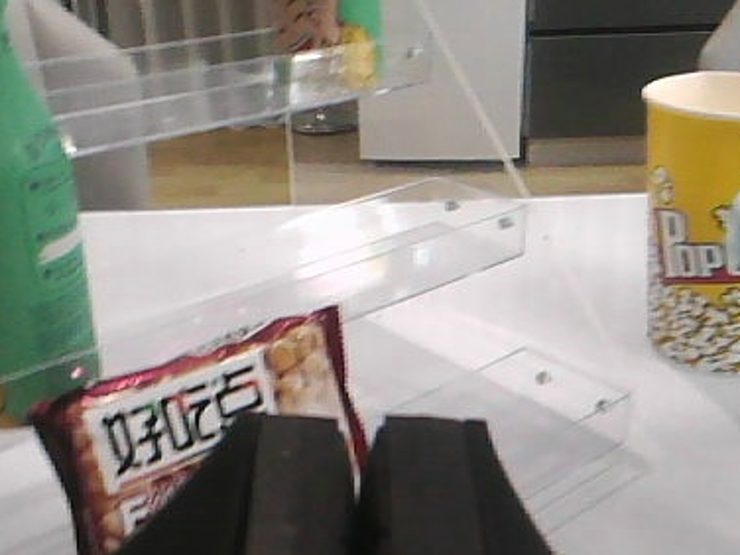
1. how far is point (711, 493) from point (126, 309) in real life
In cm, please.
44.4 cm.
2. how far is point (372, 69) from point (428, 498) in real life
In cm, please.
47.7 cm.
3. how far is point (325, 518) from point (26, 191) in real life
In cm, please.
30.3 cm.
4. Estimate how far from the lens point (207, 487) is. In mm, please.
96 mm.
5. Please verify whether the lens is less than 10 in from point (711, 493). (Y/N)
N.
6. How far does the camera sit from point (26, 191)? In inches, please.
14.3 in.
